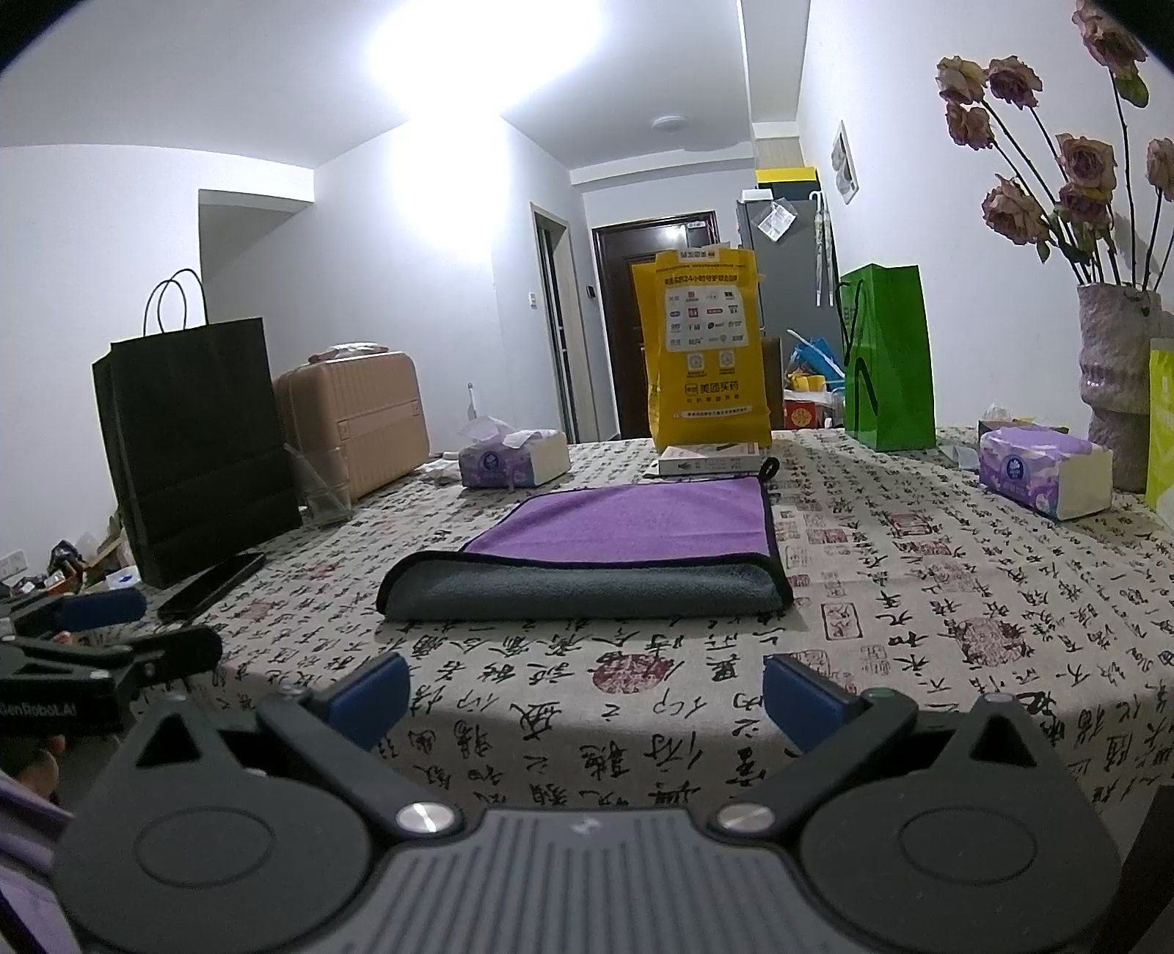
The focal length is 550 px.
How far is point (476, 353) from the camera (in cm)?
312.2
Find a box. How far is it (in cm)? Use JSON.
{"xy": [540, 459], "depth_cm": 75.0}
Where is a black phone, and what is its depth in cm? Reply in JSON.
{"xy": [213, 584], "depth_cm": 50.6}
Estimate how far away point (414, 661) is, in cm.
33.4
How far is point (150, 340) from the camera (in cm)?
49.6
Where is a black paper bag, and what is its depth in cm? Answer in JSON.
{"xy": [197, 459], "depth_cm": 58.0}
